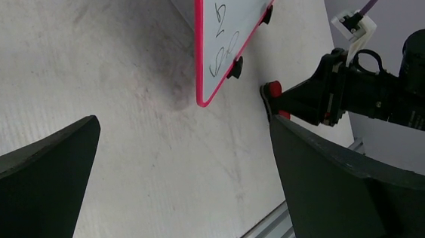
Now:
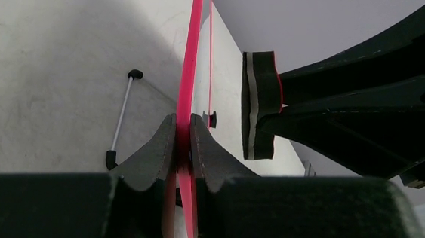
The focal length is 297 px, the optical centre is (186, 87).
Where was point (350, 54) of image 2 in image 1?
moved
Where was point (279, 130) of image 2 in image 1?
moved
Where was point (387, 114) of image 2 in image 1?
moved
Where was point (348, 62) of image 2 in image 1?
moved
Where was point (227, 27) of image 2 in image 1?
out of view
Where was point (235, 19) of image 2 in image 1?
out of view
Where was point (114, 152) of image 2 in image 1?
out of view
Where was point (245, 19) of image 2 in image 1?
out of view
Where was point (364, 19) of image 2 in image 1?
out of view
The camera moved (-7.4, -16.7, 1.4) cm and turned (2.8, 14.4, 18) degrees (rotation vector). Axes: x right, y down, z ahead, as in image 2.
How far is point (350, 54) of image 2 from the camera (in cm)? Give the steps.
Same point in image 1: it moved, so can't triangulate
Depth by eye ≈ 16.9 cm
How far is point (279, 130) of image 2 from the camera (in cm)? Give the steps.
Same point in image 1: it moved, so can't triangulate
Depth by eye ≈ 16.5 cm
